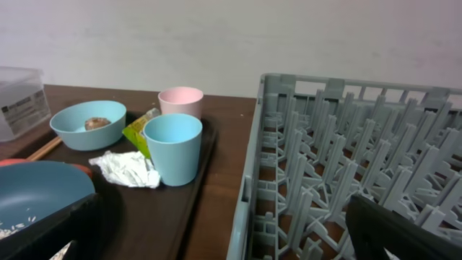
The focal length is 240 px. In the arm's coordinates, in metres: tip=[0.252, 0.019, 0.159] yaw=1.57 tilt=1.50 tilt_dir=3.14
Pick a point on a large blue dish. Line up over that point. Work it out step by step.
Large blue dish: pixel (44, 185)
Where the gripper would land: below the picture
Offset right in the picture ≈ -0.230 m
Offset up in the picture ≈ 0.151 m
Picture right, in the arm's axes = (cos(yaw), sin(yaw)) = (cos(1.57), sin(1.57)) = (0.001, 1.000)
Picture up, in the arm's axes = (-sin(yaw), cos(yaw)) = (-1.000, 0.001)
Move = offset right × picture right + offset up × picture up = -0.230 × (0.001, 1.000) + 0.151 × (-1.000, 0.001) = (-0.151, -0.230) m
Goal = tip + move = (0.252, 0.019) + (-0.151, -0.230) = (0.101, -0.211) m
Distance to move = √((-0.151)² + (-0.230)²) = 0.275 m
Lined up already (within 0.02 m)? 0.275 ≥ 0.02, so no
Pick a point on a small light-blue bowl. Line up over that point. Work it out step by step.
Small light-blue bowl: pixel (82, 140)
Where the gripper would land: below the picture
Offset right in the picture ≈ -0.234 m
Offset up in the picture ≈ 0.247 m
Picture right, in the arm's axes = (cos(yaw), sin(yaw)) = (cos(1.57), sin(1.57)) = (0.001, 1.000)
Picture up, in the arm's axes = (-sin(yaw), cos(yaw)) = (-1.000, 0.001)
Move = offset right × picture right + offset up × picture up = -0.234 × (0.001, 1.000) + 0.247 × (-1.000, 0.001) = (-0.247, -0.234) m
Goal = tip + move = (0.252, 0.019) + (-0.247, -0.234) = (0.005, -0.215) m
Distance to move = √((-0.247)² + (-0.234)²) = 0.340 m
Lined up already (within 0.02 m)? 0.340 ≥ 0.02, so no
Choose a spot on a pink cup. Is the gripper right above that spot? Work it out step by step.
Pink cup: pixel (188, 104)
Where the gripper would land: below the picture
Offset right in the picture ≈ -0.066 m
Offset up in the picture ≈ 0.281 m
Picture right, in the arm's axes = (cos(yaw), sin(yaw)) = (cos(1.57), sin(1.57)) = (0.001, 1.000)
Picture up, in the arm's axes = (-sin(yaw), cos(yaw)) = (-1.000, 0.001)
Move = offset right × picture right + offset up × picture up = -0.066 × (0.001, 1.000) + 0.281 × (-1.000, 0.001) = (-0.281, -0.066) m
Goal = tip + move = (0.252, 0.019) + (-0.281, -0.066) = (-0.029, -0.047) m
Distance to move = √((-0.281)² + (-0.066)²) = 0.289 m
Lined up (within 0.02 m)? 0.289 ≥ 0.02, so no
